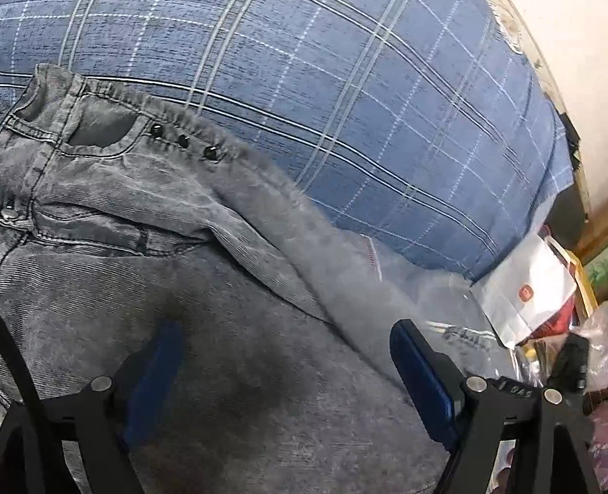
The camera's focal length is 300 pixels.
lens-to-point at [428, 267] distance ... 52.4 centimeters.
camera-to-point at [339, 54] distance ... 28.3 centimeters.
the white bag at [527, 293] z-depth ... 49.4 centimeters.
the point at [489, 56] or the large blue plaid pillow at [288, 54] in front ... The large blue plaid pillow at [288, 54].
